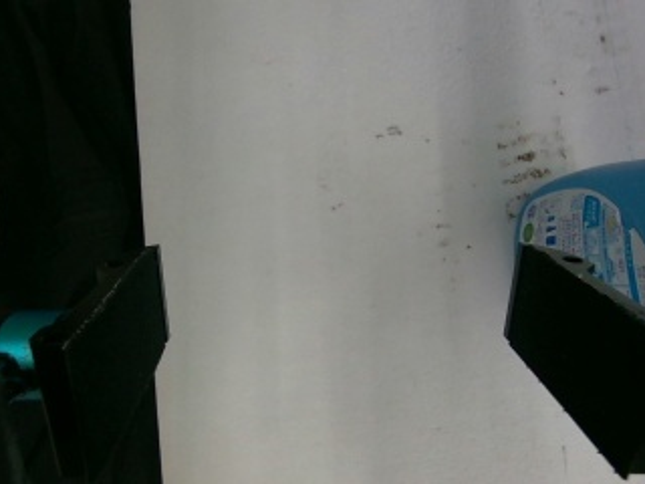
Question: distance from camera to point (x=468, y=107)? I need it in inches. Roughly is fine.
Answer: 11

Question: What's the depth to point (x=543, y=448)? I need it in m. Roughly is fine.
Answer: 0.26

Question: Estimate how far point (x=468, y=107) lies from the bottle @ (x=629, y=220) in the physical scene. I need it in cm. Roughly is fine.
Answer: 13

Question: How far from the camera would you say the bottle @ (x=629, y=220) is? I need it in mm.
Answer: 175

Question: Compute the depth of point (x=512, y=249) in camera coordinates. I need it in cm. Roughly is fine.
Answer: 27

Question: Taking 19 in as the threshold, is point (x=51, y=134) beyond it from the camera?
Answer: No.

